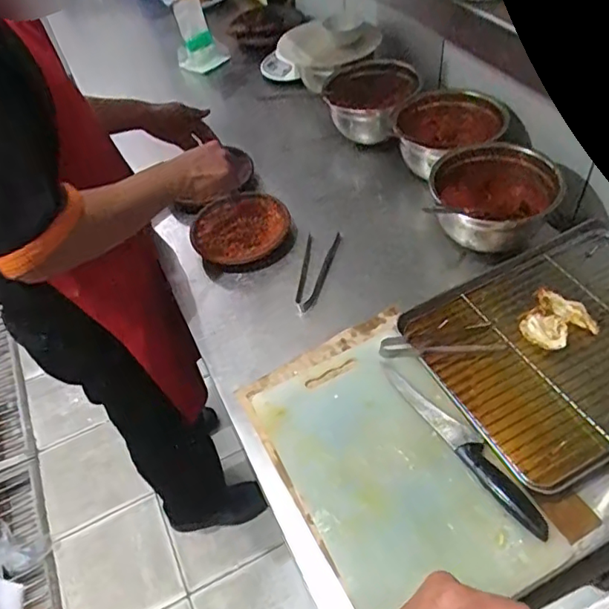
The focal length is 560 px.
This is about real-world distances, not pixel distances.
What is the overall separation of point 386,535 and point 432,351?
24.7cm

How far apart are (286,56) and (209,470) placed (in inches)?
40.44

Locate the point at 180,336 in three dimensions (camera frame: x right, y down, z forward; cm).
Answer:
(-23.0, 6.0, 102.8)

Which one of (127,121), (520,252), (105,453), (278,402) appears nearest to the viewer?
(278,402)

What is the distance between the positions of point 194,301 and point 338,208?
309 mm

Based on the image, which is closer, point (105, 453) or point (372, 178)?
point (372, 178)

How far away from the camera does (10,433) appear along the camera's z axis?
68.63 inches

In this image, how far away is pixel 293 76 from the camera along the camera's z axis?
1258 millimetres

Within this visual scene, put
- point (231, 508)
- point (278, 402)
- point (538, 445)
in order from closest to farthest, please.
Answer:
point (538, 445) < point (278, 402) < point (231, 508)

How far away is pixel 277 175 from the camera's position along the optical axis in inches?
43.40

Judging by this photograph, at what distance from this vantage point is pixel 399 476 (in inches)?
26.02

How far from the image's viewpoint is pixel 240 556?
1.442 metres

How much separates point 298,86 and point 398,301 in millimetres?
639

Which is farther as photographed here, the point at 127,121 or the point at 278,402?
the point at 127,121

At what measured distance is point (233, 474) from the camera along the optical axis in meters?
1.550

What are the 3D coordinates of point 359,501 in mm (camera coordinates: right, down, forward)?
(64, 231, 650)

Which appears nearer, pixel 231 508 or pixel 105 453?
pixel 231 508

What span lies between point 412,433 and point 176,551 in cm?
103.7

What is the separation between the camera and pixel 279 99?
125.3 centimetres

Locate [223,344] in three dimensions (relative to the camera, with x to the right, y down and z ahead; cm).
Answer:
(-12.0, 6.0, 82.5)

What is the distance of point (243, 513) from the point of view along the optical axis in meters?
1.489

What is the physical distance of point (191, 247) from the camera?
960 mm

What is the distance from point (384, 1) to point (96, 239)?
1039 millimetres
